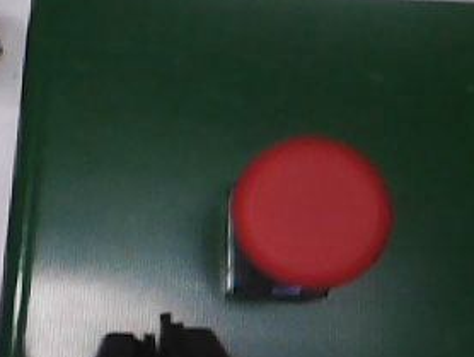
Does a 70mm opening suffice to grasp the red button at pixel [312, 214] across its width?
yes
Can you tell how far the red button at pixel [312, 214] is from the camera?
I'd say 213mm.
